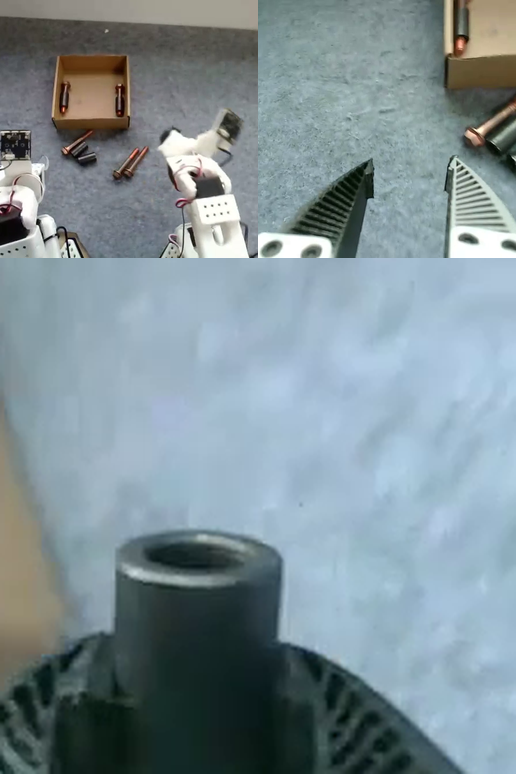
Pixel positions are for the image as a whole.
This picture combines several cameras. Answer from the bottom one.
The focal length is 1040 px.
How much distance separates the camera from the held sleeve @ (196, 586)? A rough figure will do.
11 centimeters from the camera.
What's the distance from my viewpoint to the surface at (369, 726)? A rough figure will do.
About 11 centimeters.
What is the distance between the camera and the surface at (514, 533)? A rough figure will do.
Roughly 20 centimeters from the viewpoint.
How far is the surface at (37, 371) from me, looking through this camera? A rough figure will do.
It's roughly 27 centimeters from the lens.
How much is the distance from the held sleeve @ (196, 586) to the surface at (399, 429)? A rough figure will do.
Roughly 11 centimeters.
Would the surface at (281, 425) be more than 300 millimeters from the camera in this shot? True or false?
false
